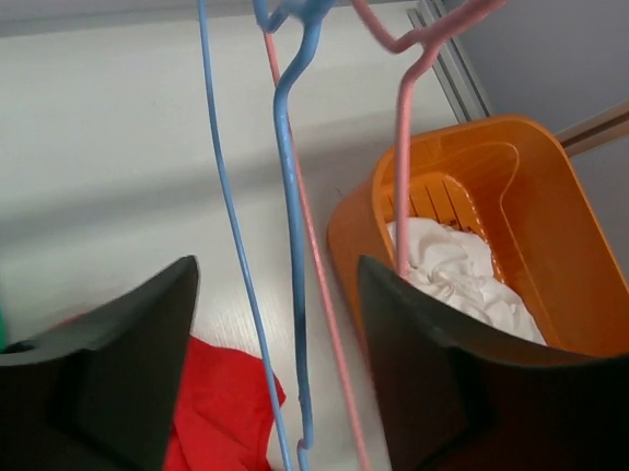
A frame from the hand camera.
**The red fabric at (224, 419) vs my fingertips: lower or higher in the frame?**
lower

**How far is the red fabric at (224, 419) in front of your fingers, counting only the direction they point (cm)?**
3.3 cm

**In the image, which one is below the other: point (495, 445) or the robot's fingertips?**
point (495, 445)

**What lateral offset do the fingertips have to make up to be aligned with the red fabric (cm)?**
5.6 cm to the left

